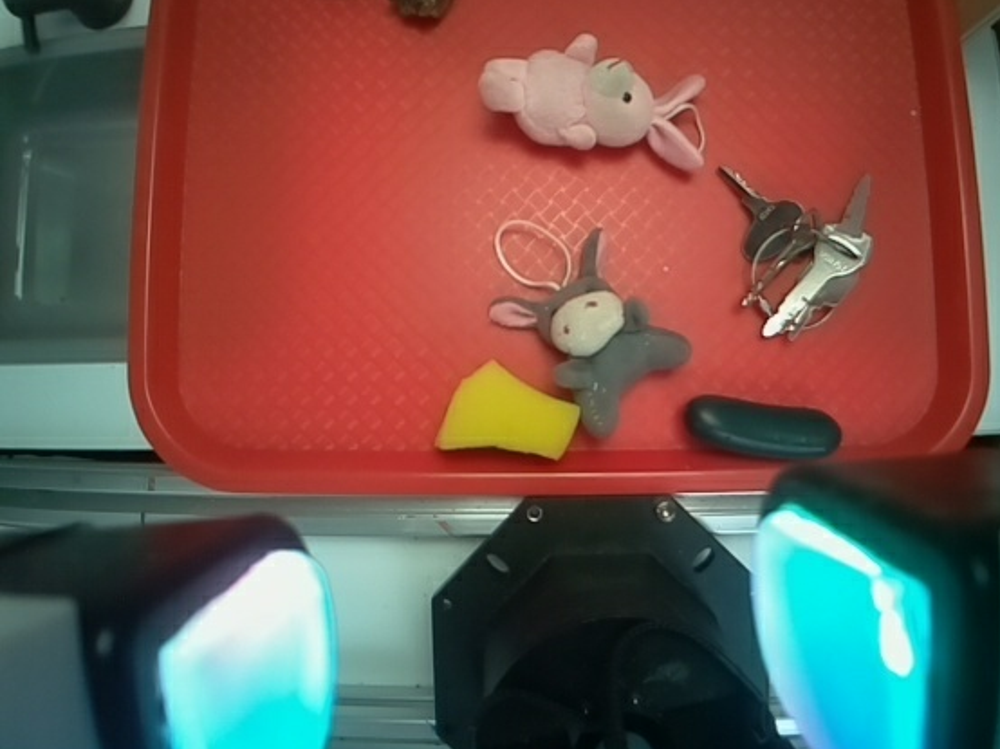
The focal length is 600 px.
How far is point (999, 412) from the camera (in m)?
0.287
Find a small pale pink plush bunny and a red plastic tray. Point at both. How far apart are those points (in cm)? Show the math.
Small pale pink plush bunny: at (582, 100), depth ~ 25.5 cm
Red plastic tray: at (327, 264), depth ~ 28.1 cm
Offset across the image ~ 13.7 cm
Depth offset = 28.1 - 25.5 = 2.6 cm
Distance = sqrt(offset across the image**2 + depth offset**2) = sqrt(13.7**2 + 2.6**2) = 13.9 cm
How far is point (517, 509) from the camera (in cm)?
26.4
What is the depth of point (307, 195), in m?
0.283
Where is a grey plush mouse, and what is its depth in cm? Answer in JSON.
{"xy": [594, 334], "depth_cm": 24.3}
